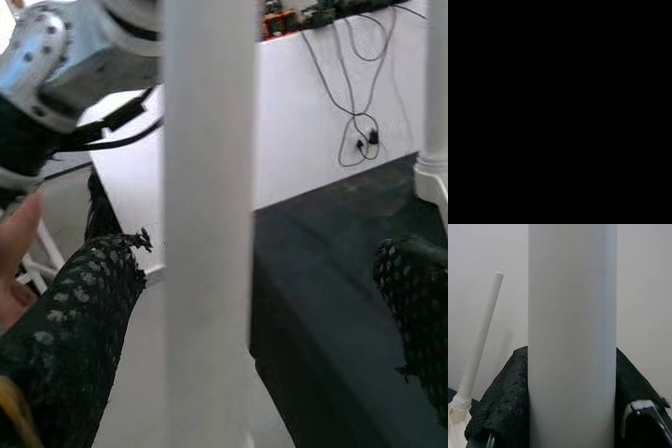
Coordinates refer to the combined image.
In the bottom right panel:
Along the camera's viewing axis, the white leg at 573,336 is 59 mm out.
Along the camera's viewing axis, the spot at pixel 610,441 is 63 mm out.
Along the camera's viewing axis, the spot at pixel 614,409 is 65 mm out.
Along the camera's viewing axis, the spot at pixel 528,402 is 64 mm out.
Along the camera's viewing axis, the spot at pixel 599,376 is 61 mm out.
Along the camera's viewing axis, the spot at pixel 542,311 is 61 mm out.
The camera is separated from the spot at pixel 622,360 by 71 mm.
